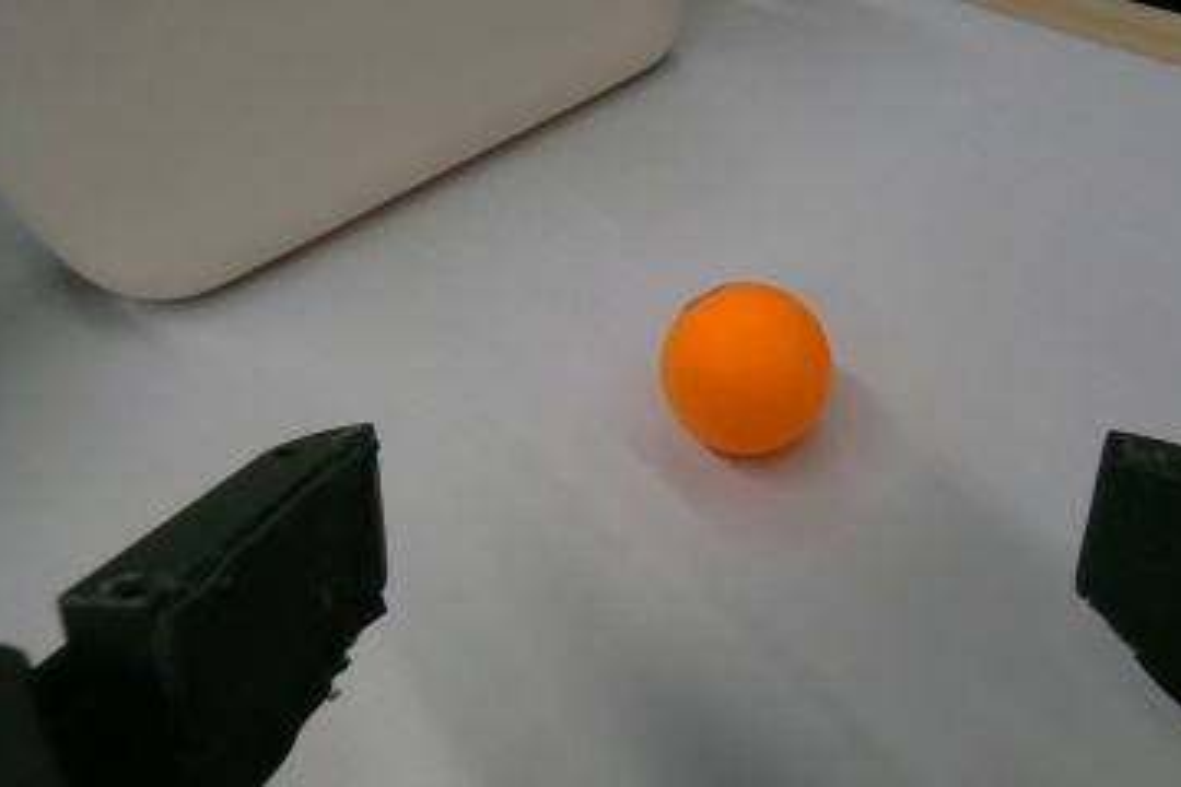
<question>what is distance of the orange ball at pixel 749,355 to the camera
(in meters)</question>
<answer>Approx. 0.154 m.</answer>
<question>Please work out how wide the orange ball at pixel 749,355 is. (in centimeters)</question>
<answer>Approx. 3.9 cm.</answer>
